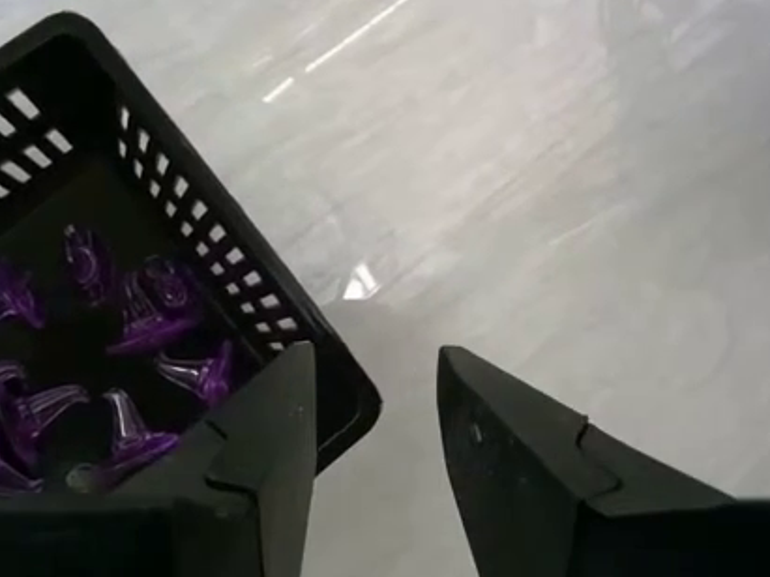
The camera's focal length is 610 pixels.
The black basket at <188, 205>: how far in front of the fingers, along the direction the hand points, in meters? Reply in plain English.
The black basket at <188, 205> lies ahead of the gripper tips, along the gripper axis, by 0.049m.
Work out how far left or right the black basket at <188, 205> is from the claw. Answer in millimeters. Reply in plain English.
In the left-right direction, the black basket at <188, 205> is displaced from the claw by 44mm to the left.
